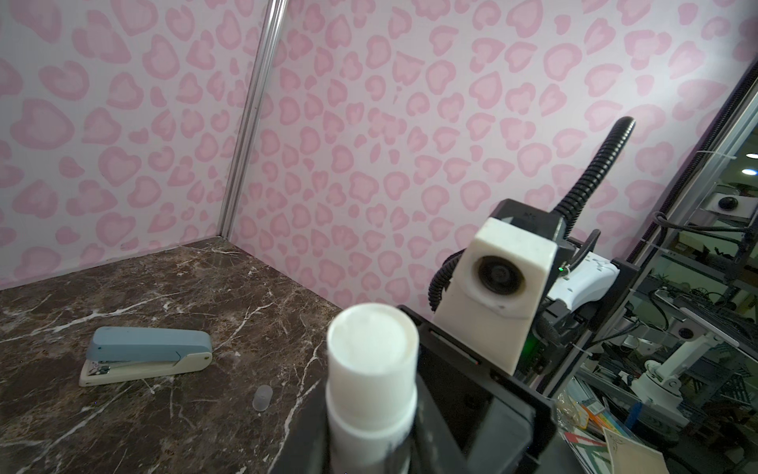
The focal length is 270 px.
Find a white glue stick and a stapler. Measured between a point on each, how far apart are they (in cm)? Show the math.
White glue stick: pixel (372, 334), depth ~ 6.6 cm
Stapler: pixel (127, 352), depth ~ 36.3 cm
Gap across the image ~ 35.5 cm
Depth gap = 36.3 - 6.6 = 29.7 cm
Total distance = sqrt(gap across the image**2 + depth gap**2) = sqrt(35.5**2 + 29.7**2) = 46.3 cm
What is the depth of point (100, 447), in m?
0.308
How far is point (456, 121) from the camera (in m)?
0.654
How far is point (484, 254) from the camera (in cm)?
11.8
